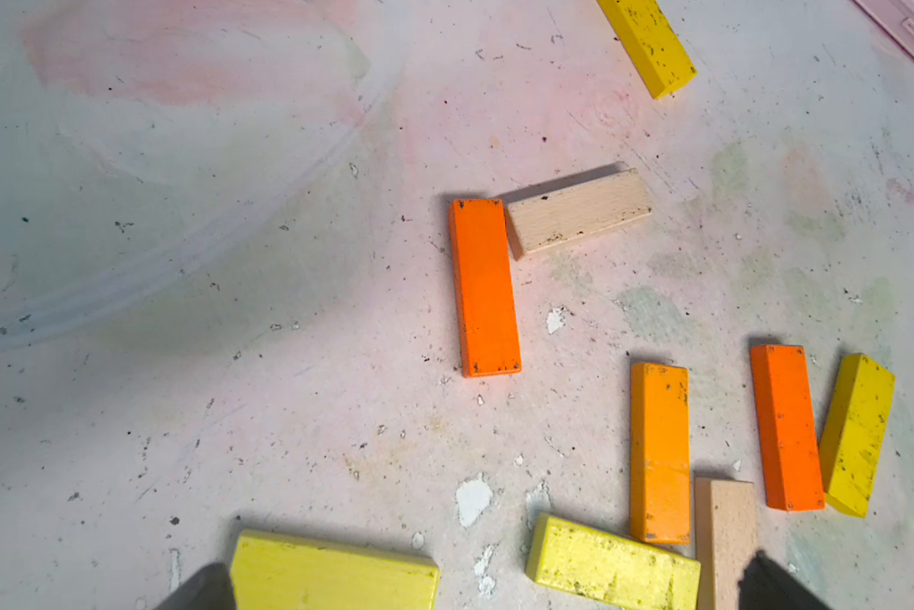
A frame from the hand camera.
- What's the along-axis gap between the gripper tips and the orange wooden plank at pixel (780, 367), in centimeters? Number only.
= 18.9
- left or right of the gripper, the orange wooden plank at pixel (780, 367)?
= right
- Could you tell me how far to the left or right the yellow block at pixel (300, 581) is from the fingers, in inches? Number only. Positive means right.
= -3.2
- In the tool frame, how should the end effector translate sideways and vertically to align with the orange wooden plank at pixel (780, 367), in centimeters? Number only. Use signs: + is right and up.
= 17.5, -10.0
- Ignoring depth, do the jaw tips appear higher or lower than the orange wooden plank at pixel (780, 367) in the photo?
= lower
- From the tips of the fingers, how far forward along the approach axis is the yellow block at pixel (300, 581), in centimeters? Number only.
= 7.9
